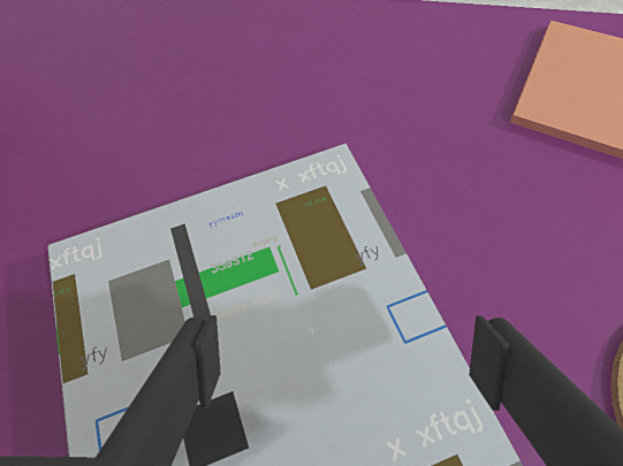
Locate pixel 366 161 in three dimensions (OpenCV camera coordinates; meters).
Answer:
(0.028, -0.037, 0.205)

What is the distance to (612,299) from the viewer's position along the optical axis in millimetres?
170

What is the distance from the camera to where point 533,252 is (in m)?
0.180

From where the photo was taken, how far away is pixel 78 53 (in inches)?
9.84

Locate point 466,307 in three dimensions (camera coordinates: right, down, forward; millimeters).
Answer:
(66, 32, 170)

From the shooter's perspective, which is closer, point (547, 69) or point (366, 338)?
point (366, 338)

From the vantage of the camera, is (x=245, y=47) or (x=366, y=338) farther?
(x=245, y=47)

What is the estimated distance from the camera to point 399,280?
16.3cm

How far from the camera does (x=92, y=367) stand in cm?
15.0

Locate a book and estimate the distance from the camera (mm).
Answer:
(296,351), 151 mm

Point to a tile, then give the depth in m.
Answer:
(598, 94), 0.214 m

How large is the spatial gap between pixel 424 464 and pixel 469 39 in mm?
231

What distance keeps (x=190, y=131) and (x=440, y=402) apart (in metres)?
0.180

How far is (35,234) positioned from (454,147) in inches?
8.54

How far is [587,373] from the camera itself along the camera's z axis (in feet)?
0.514

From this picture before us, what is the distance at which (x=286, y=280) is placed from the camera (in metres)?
0.164

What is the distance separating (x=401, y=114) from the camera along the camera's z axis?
0.718 feet

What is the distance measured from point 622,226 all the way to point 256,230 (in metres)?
0.167
